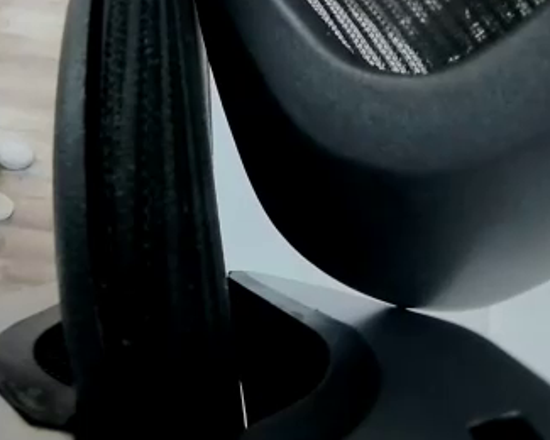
Relative to the camera, the surface at (38, 195) sits at a depth of 67.3 centimetres.
Looking through the camera, the surface at (29, 137) is about 63.5 centimetres away.
The range from the camera to the surface at (39, 190) is 67.7 centimetres.
